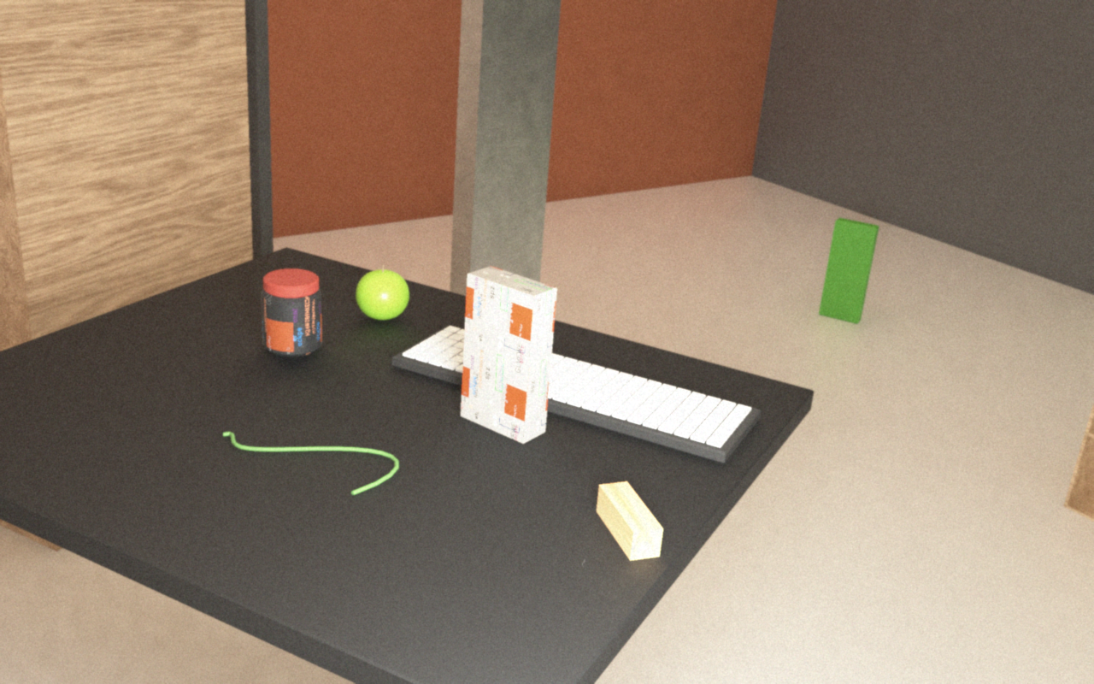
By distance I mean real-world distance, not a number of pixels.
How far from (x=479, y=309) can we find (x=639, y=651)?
105.5 cm

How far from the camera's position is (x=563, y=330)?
1546 millimetres

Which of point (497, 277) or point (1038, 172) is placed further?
point (1038, 172)

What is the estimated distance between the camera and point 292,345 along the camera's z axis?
4.559 ft

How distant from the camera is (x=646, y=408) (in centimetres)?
130.5

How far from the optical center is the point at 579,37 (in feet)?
14.80

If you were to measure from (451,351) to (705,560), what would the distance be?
1.12 meters

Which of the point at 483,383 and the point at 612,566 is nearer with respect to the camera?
the point at 612,566

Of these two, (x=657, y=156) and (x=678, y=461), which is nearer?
(x=678, y=461)

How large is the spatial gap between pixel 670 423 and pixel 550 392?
148 millimetres

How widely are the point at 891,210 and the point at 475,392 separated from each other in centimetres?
388.9

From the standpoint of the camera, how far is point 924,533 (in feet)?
8.22

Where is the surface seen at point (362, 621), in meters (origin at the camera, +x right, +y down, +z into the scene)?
(-0.153, 0.231, 0.933)

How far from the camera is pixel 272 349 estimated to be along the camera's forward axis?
4.579 feet

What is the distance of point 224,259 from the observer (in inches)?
95.02

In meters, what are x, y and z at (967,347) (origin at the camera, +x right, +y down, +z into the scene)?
(1.328, 0.018, 3.553)

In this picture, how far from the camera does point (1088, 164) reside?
4053mm
